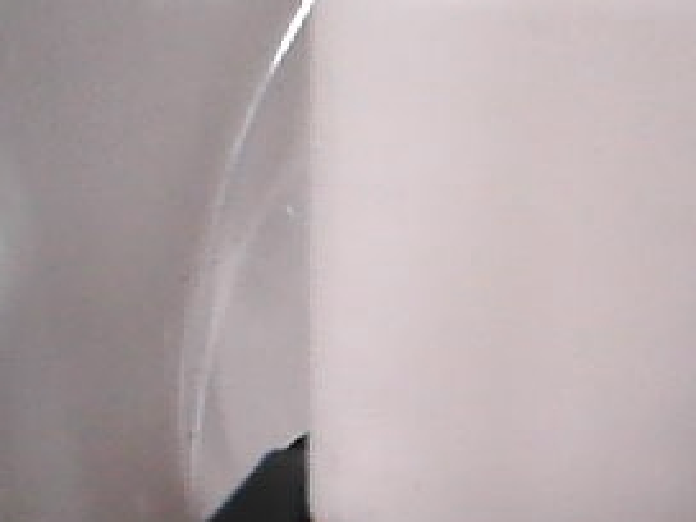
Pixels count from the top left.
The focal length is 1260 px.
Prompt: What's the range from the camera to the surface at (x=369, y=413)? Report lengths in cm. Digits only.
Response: 10.3

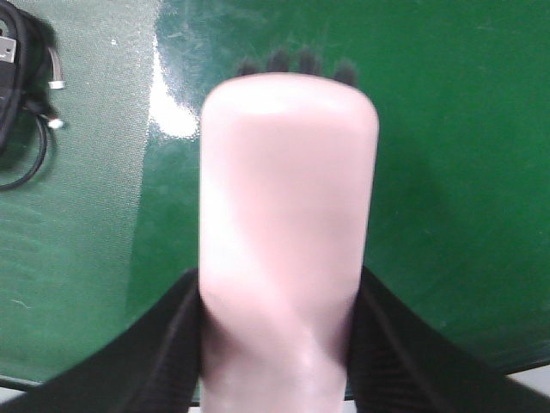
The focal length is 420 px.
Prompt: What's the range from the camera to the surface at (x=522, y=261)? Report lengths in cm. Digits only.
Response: 27.6

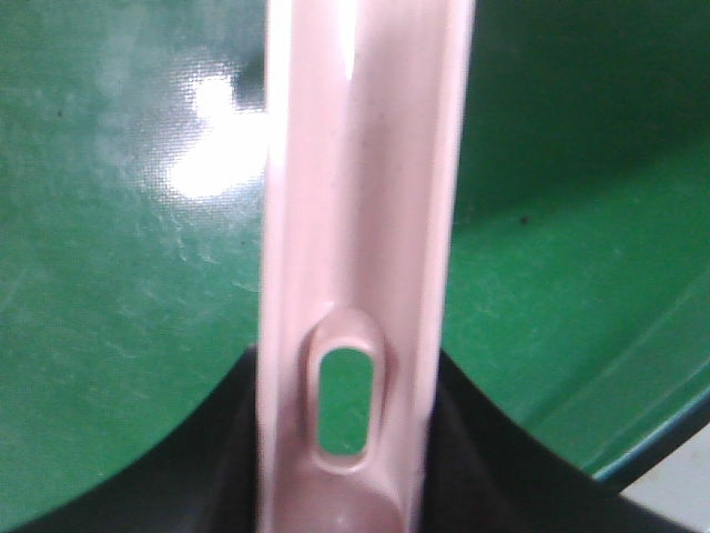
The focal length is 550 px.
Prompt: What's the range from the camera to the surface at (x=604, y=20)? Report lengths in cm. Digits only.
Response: 14.4

